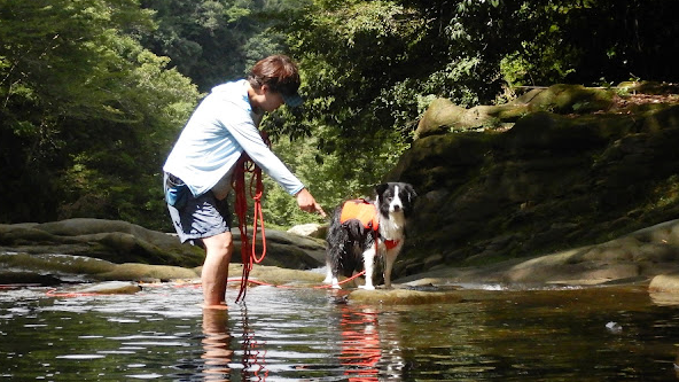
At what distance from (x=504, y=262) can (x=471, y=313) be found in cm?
564

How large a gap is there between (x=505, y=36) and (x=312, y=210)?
15118 millimetres

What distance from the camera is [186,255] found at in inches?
792

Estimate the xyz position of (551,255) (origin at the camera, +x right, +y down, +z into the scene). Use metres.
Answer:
(2.67, 0.81, 11.90)

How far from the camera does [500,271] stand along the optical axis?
1168 centimetres

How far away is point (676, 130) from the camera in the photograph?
14.1m

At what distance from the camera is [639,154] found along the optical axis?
561 inches

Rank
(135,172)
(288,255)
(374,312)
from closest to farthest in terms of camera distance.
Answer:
(374,312) < (288,255) < (135,172)

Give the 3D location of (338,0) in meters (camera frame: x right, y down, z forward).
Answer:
(-0.02, -5.27, 26.02)

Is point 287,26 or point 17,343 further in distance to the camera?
point 287,26

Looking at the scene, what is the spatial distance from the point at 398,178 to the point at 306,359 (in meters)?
12.9

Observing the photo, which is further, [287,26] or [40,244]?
[287,26]

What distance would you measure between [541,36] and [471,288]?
11.6 metres

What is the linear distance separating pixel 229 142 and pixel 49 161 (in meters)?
32.8

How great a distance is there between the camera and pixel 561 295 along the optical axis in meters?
8.68

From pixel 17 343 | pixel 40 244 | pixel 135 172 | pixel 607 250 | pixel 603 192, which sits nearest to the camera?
pixel 17 343

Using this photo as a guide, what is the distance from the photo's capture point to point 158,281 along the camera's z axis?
531 inches

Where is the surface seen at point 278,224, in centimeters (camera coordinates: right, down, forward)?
(-461, 250, 7060)

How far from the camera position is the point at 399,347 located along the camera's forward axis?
505cm

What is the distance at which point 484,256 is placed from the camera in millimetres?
14284

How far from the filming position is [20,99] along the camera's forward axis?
3207cm

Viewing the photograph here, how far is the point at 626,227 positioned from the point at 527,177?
2.29m

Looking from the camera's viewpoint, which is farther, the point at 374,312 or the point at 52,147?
the point at 52,147
